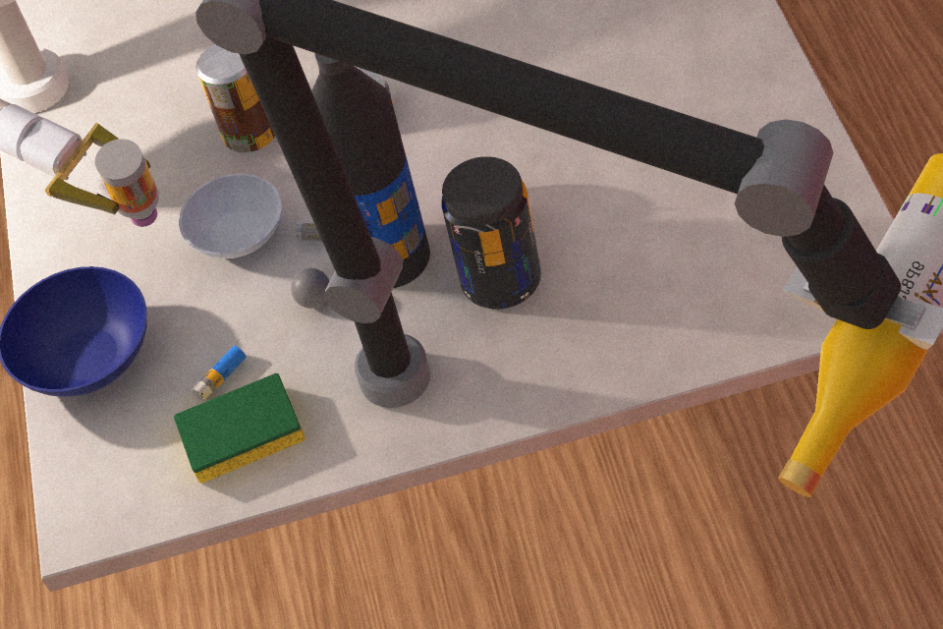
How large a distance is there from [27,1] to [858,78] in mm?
1582

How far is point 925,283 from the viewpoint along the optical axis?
134.2 cm

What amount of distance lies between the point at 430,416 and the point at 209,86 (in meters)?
0.46

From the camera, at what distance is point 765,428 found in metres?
2.67

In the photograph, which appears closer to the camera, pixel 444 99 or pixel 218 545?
pixel 444 99

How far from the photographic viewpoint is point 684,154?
3.913 ft

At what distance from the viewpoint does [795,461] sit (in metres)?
1.34

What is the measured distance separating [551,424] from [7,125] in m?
0.67

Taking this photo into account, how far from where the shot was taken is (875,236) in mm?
1740

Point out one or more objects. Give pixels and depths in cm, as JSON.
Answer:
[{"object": "bottle", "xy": [881, 350], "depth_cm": 133.0}, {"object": "battery", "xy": [218, 372], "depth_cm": 173.5}]

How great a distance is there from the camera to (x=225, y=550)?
2.67m

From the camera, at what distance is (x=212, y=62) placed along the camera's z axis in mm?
1858

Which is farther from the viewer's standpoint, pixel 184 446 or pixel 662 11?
pixel 662 11

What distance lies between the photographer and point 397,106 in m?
1.95

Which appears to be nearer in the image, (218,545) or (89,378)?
(89,378)

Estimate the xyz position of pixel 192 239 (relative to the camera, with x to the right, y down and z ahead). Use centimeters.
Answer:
(-30.7, -8.3, 184.2)

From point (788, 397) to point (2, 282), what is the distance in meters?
1.44

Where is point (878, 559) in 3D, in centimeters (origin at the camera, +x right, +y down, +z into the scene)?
(60.9, 36.7, 250.6)
